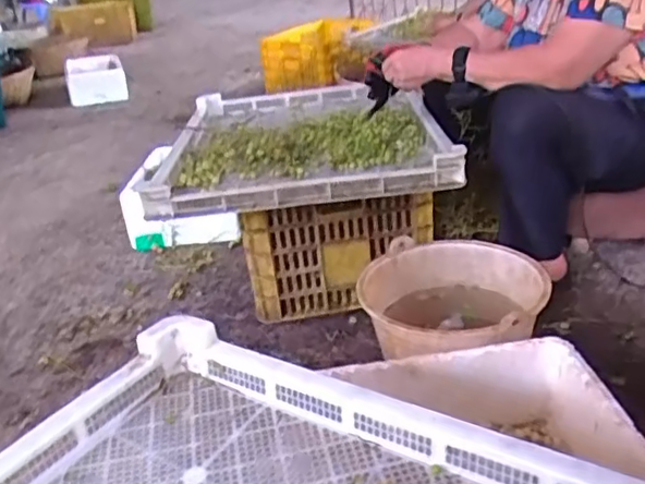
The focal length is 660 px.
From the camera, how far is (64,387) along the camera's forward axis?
47.13 inches

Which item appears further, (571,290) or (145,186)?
(571,290)

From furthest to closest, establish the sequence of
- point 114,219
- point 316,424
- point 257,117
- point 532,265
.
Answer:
point 114,219 → point 257,117 → point 532,265 → point 316,424

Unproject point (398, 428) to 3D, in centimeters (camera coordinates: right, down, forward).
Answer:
(6.8, 16.8, 59.5)

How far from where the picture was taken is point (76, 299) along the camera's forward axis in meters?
1.49

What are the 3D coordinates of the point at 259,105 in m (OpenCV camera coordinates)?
(-0.155, -0.339, 1.640)

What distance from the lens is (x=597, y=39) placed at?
41.61 inches

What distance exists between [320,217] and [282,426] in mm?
650

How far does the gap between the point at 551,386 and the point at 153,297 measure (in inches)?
35.08

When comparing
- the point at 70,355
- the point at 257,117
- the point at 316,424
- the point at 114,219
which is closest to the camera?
the point at 316,424

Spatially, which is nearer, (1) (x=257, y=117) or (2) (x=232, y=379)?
(2) (x=232, y=379)

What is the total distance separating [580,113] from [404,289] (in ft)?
1.37

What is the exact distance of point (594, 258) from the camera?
137.3cm

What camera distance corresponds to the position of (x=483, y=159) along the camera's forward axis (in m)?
1.38

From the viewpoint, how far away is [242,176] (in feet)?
4.15

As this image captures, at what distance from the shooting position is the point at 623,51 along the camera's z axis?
108.5 centimetres

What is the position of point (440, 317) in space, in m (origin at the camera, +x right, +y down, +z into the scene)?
(0.205, 0.131, 1.148)

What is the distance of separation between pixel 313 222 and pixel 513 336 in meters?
0.47

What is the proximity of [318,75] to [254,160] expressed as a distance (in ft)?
4.42

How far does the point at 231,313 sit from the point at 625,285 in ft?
2.57

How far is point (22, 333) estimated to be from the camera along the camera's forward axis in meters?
1.41

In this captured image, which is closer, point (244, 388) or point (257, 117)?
point (244, 388)

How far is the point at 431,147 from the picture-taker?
4.035ft
